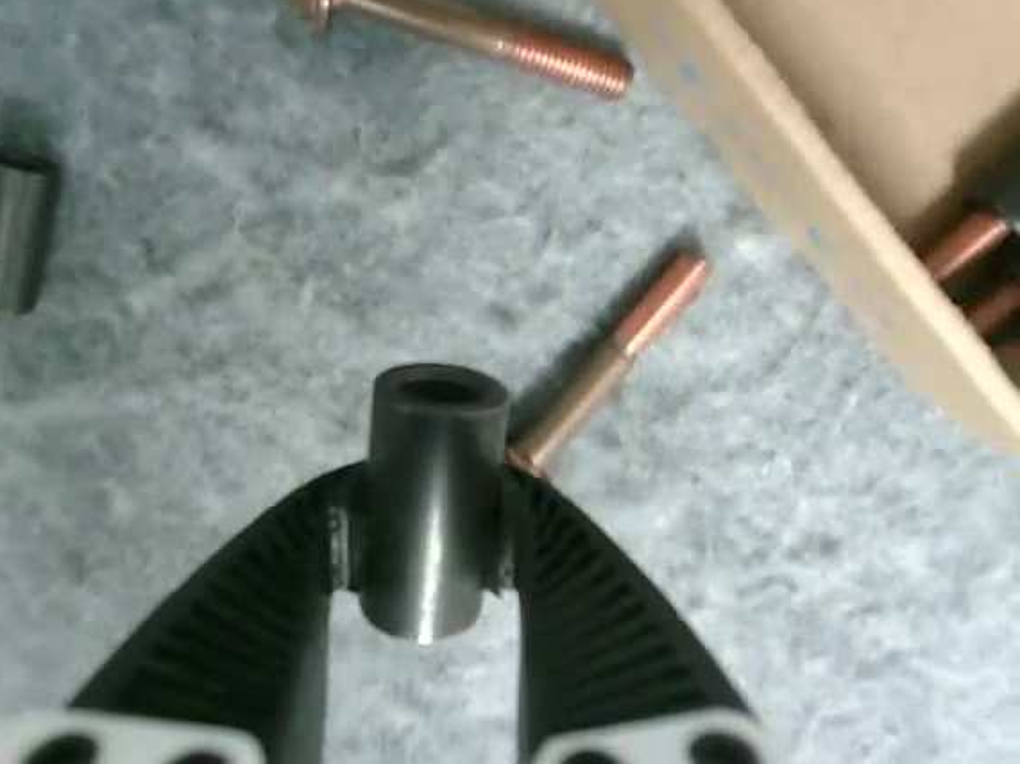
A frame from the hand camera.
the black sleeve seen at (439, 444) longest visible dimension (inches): 1.6
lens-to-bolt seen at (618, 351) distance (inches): 7.6
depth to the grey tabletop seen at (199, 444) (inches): 8.1
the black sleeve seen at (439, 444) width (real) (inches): 0.9
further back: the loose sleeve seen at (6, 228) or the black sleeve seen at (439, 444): loose sleeve
